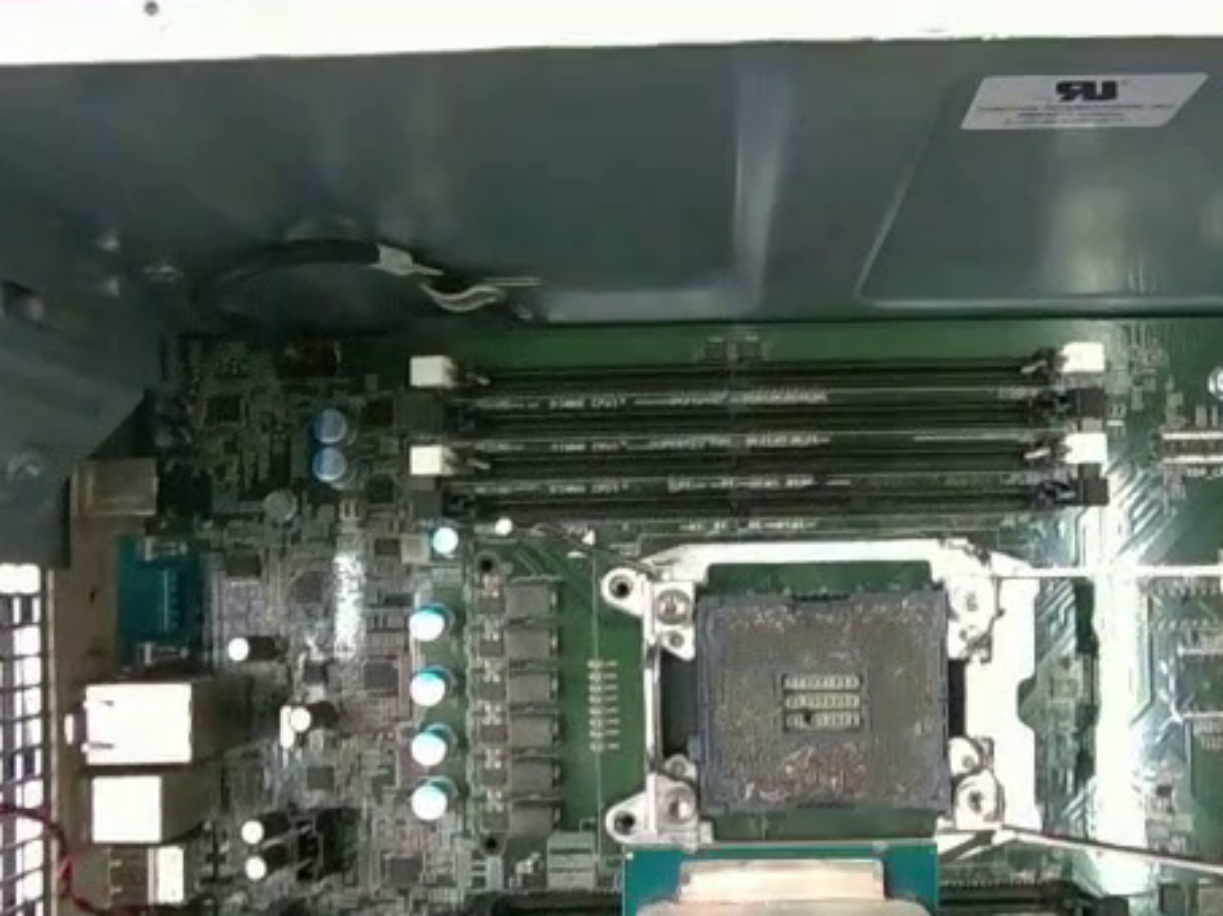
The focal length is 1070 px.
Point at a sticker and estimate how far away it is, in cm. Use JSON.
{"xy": [1019, 103], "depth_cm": 14.7}
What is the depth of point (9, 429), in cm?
18.1
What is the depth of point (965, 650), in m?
0.251
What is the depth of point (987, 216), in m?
0.194
